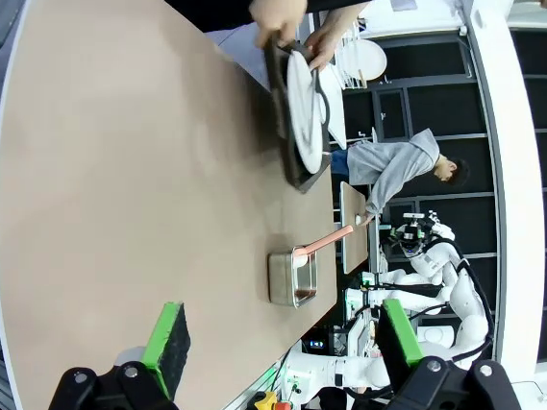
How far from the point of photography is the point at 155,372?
0.100 m

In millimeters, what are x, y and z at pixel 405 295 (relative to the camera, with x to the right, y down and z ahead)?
(860, 588, 2125)

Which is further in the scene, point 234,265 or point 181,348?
point 234,265

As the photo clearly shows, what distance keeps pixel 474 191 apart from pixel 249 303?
3.905 m

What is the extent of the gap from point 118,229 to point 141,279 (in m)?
0.064

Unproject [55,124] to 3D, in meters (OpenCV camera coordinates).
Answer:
(-0.195, -0.073, 0.265)

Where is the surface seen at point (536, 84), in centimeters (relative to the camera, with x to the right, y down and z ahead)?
(313.8, -147.3, 316.1)

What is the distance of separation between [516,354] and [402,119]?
3.235 m

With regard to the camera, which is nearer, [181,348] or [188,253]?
[181,348]

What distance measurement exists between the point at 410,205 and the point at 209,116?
3906 millimetres

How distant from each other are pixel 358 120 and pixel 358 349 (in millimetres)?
3097

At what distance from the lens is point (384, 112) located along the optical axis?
4.224 metres

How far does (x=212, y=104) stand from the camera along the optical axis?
0.534 m

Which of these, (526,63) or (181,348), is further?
(526,63)

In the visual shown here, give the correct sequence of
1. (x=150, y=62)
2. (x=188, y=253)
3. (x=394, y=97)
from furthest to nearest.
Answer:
(x=394, y=97)
(x=188, y=253)
(x=150, y=62)

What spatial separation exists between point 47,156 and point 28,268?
0.097 metres

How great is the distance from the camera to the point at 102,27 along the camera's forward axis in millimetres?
316

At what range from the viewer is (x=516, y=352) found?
3.111 meters

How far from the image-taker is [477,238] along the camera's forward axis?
3.605 metres

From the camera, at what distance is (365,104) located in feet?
14.526

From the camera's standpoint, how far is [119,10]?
1.110 ft

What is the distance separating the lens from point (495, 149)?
134.71 inches

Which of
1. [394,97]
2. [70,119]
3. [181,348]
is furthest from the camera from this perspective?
[394,97]
